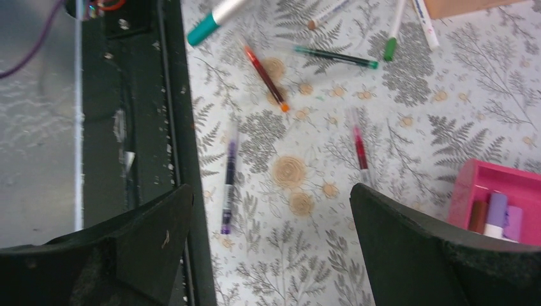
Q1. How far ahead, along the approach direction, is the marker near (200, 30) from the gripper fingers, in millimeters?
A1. Close to 123 mm.

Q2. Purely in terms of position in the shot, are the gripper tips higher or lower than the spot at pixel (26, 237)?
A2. In the shot, the gripper tips appear higher than the spot at pixel (26, 237).

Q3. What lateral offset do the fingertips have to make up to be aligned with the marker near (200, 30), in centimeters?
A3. 5.4 cm left, roughly.

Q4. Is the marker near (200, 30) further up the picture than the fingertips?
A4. Yes.

